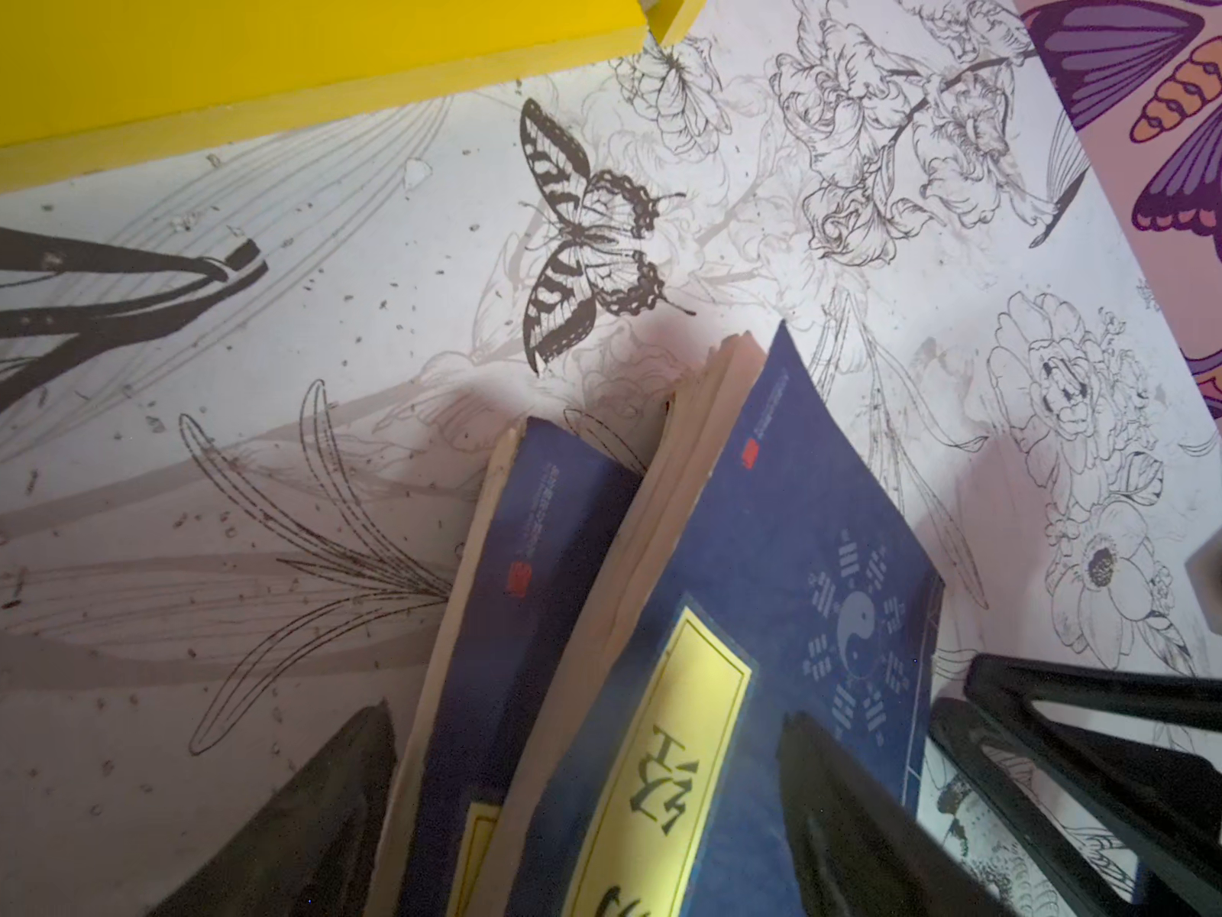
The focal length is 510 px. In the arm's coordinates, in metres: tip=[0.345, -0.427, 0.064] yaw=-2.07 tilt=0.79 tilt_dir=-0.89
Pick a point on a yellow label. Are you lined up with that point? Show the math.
Yellow label: pixel (639, 848)
Where the gripper would land if lowered vertically: (569, 737)
Gap right in the picture ≈ 0.014 m
Gap up in the picture ≈ -0.019 m
Picture right, in the arm's axes = (cos(yaw), sin(yaw)) = (cos(-2.07), sin(-2.07)) = (-0.479, -0.878)
Picture up, in the arm's axes = (-sin(yaw), cos(yaw)) = (0.878, -0.479)
Move = gap right * picture right + gap up * picture up = 0.014 * (-0.479, -0.878) + (-0.019) * (0.878, -0.479) = (-0.023, -0.003) m
Target = tip + move = (0.345, -0.427) + (-0.023, -0.003) = (0.322, -0.430) m
Length of the move = sqrt((-0.023)^2 + (-0.003)^2) = 0.023 m
Lined up (within 0.02 m)? 0.023 >= 0.02, so no
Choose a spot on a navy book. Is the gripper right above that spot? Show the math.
Navy book: pixel (568, 491)
Where the gripper would land if lowered vertically: (569, 737)
Gap right in the picture ≈ 0.006 m
Gap up in the picture ≈ 0.048 m
Picture right, in the arm's axes = (cos(yaw), sin(yaw)) = (cos(-2.07), sin(-2.07)) = (-0.479, -0.878)
Picture up, in the arm's axes = (-sin(yaw), cos(yaw)) = (0.878, -0.479)
Move = gap right * picture right + gap up * picture up = 0.006 * (-0.479, -0.878) + 0.048 * (0.878, -0.479) = (0.039, -0.028) m
Target = tip + move = (0.345, -0.427) + (0.039, -0.028) = (0.384, -0.455) m
Length of the move = sqrt(0.039^2 + (-0.028)^2) = 0.048 m
Lined up (within 0.02 m)? 0.048 >= 0.02, so no
